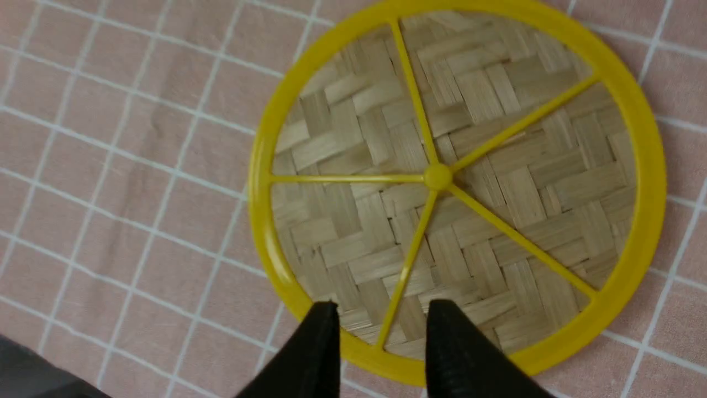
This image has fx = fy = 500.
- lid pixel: [453, 182]
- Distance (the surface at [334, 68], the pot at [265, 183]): not in view
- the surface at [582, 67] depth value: 26.7cm
